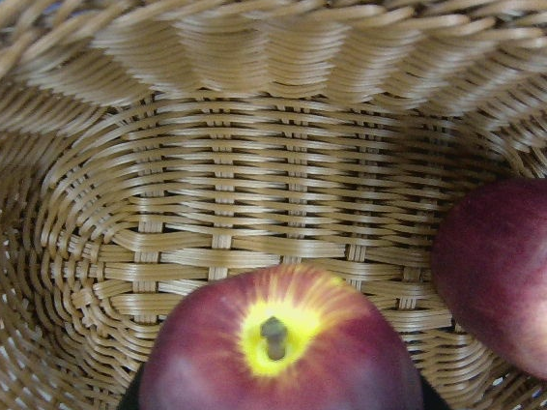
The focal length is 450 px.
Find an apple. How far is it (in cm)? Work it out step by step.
Position in the image: (273, 357)
Opposite edges: (150, 356), (409, 356)
Apparent size = 409 - 150 = 259 px
True size ~ 6.9 cm
Depth = focal length * true size / apparent size = 450 * 6.9 / 259 = 12.0 cm
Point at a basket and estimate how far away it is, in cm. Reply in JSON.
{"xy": [139, 144], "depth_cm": 19.6}
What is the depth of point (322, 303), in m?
0.119
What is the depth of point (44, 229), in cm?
20.2
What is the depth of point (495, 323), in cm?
17.0
